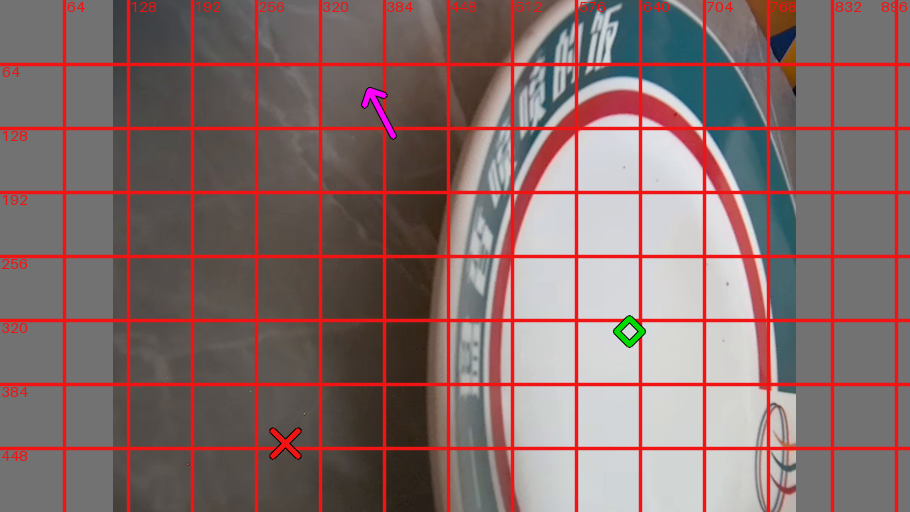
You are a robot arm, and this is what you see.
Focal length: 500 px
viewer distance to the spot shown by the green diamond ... 14.3 centimetres
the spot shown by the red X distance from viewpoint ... 8.5 centimetres
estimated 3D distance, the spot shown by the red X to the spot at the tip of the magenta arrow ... 6.5 centimetres
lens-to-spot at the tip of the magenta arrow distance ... 10.5 centimetres
